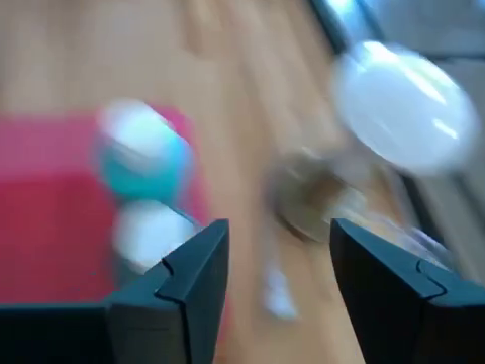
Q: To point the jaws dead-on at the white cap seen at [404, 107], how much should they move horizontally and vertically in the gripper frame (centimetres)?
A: You'd move 8.1 cm to the right and 2.6 cm up.
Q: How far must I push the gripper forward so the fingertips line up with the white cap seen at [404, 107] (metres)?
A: 0.109 m.
